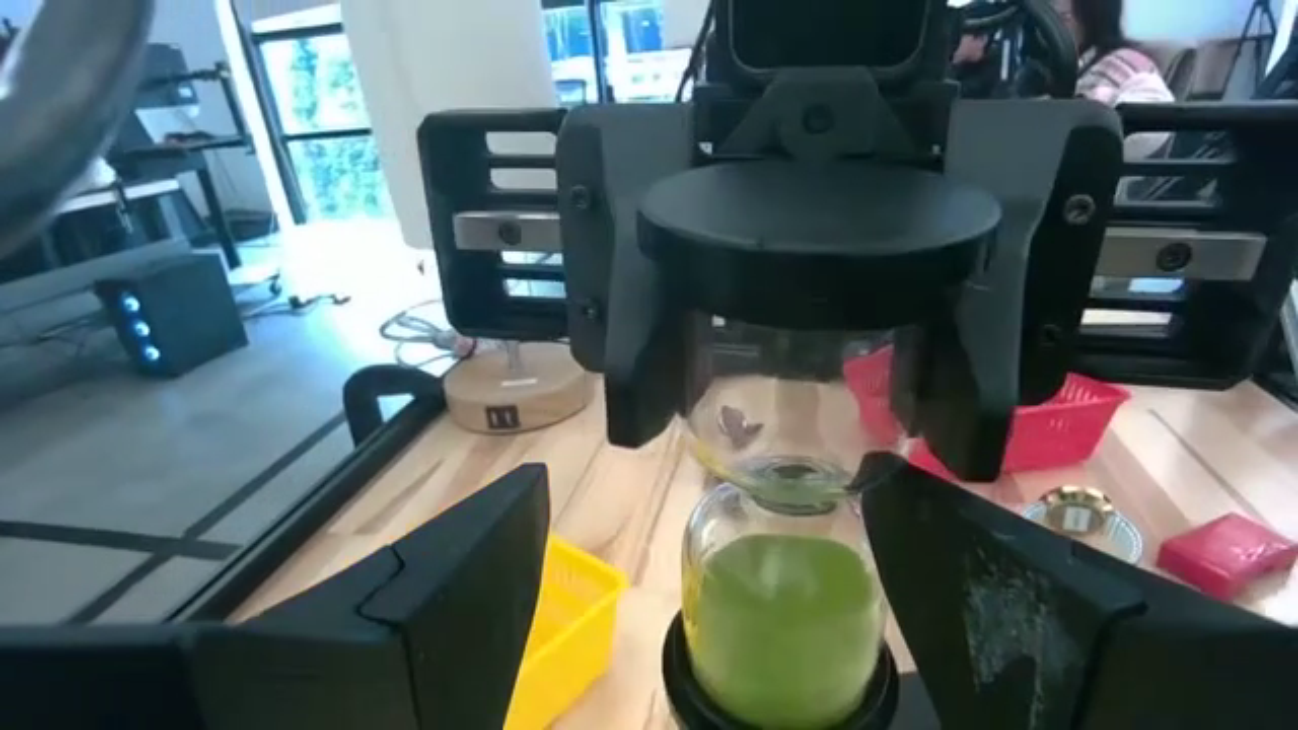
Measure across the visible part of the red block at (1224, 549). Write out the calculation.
Physical size ≈ 4.2 cm
Opposite edges: (1212, 521), (1242, 589)
Apparent size = √((1242 - 1212)² + (589 - 521)²) = 74 px
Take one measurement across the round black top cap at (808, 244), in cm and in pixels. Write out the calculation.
Physical size ≈ 4.5 cm
Opposite edges: (641, 244), (986, 244)
Apparent size = 986 - 641 = 345 px
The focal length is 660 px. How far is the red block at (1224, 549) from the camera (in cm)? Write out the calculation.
Distance from the camera = focal length × physical size / apparent size = 660 × 4.2 / 74 = 37.5 cm
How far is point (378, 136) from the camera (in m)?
0.501
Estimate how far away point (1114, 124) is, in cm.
11.3
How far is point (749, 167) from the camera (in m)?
0.116
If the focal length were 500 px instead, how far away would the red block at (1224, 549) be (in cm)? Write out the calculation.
Distance from the camera = focal length × physical size / apparent size = 500 × 4.2 / 74 = 28.4 cm
